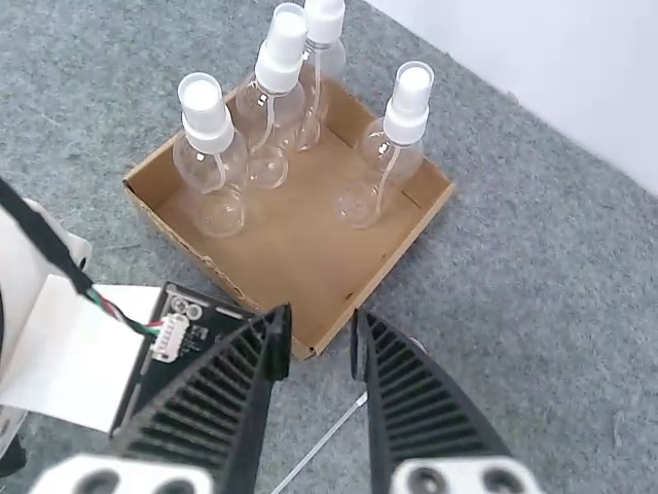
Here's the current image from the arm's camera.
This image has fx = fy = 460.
(1) What depth does the camera see the thin white spray tube at pixel (x=324, y=437) at?
Solution: ~312 mm.
(2) Depth reading at the spot at pixel (x=283, y=284)?
Solution: ~338 mm.
(3) Looking at this photo, what's the depth of the spot at pixel (x=293, y=45)?
Solution: ~253 mm.
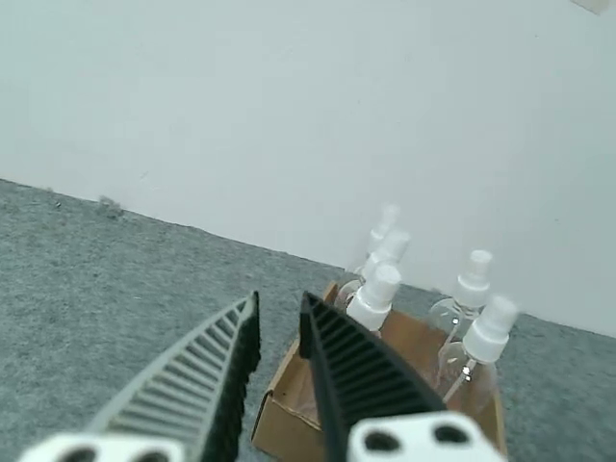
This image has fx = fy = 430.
(4) What depth does the camera see the spot at pixel (x=346, y=86) at?
Solution: ~481 mm.
(5) Depth reading at the bottles at pixel (x=373, y=289)?
Solution: ~266 mm.
(6) Looking at this photo, what's the depth of the box at pixel (x=278, y=420)?
Solution: ~292 mm.
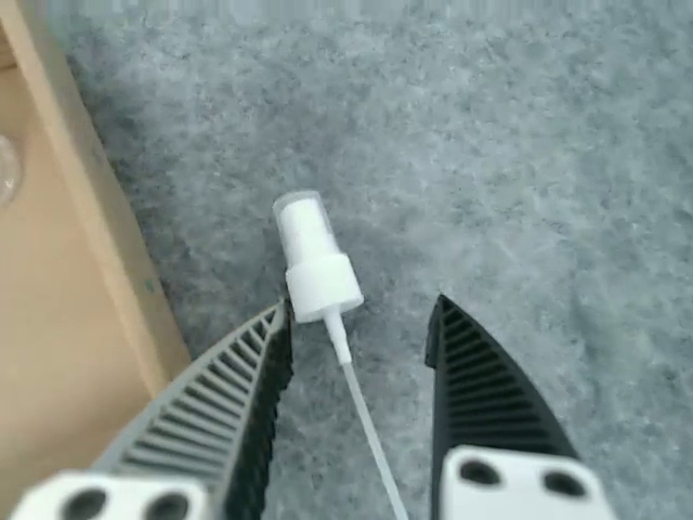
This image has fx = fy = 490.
(7) What depth does the camera see the spot at pixel (x=364, y=52) at?
Solution: ~225 mm.
(8) Depth reading at the cardboard box at pixel (x=65, y=272)?
Solution: ~181 mm.
(9) Looking at this photo, what's the depth of the spot at pixel (x=289, y=109)?
Solution: ~214 mm.
